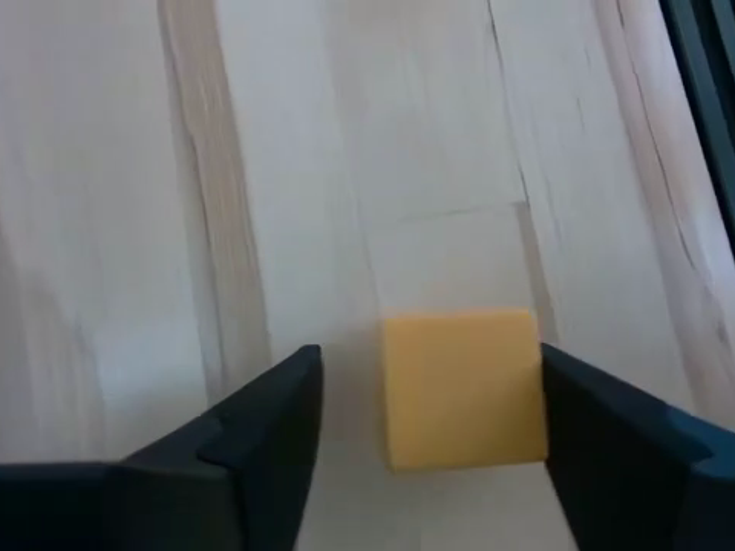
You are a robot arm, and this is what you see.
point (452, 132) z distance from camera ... 13 cm
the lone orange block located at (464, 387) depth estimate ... 9 cm
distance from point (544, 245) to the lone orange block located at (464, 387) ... 6 cm
